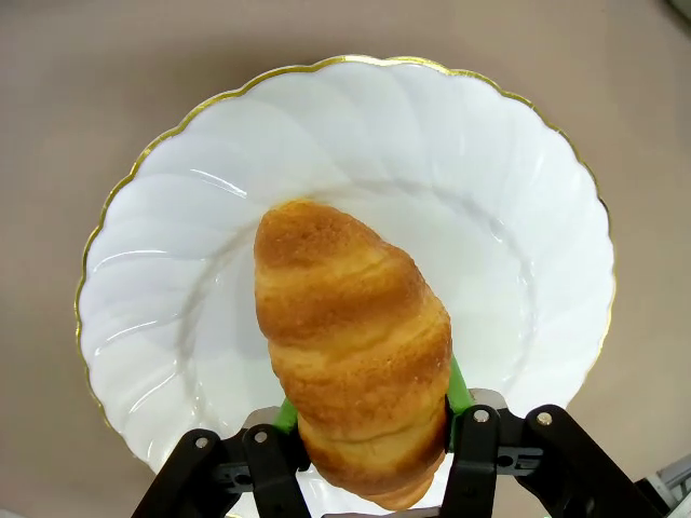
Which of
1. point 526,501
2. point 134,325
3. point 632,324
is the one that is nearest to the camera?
point 134,325

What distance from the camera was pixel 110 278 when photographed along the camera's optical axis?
113mm

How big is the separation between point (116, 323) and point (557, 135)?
0.165m

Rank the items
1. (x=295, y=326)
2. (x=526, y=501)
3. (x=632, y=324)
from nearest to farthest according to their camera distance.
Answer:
(x=295, y=326)
(x=632, y=324)
(x=526, y=501)

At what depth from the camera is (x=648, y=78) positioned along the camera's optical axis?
12.3cm

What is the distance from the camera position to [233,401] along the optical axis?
147 mm

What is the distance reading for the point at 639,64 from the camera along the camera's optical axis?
0.120 m

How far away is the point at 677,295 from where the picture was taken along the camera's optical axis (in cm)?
18.3

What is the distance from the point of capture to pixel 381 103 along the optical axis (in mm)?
105

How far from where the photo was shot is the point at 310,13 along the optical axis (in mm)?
101

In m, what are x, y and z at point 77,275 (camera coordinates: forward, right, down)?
(0.122, -0.100, 0.004)

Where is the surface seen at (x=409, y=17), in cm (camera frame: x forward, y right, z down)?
(10.6, 2.0, -7.8)

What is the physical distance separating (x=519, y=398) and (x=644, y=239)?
0.340ft

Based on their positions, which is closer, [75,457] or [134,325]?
[134,325]

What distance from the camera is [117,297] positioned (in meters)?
0.117

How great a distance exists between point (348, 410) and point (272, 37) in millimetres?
110

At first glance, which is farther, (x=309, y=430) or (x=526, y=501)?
(x=526, y=501)

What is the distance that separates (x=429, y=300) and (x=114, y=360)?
0.115 m

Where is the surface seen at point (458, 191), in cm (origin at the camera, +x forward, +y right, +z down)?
(12.2, 3.6, -2.4)

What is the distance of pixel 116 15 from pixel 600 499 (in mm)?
187

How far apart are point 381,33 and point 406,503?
167 mm

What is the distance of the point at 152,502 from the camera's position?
76 millimetres
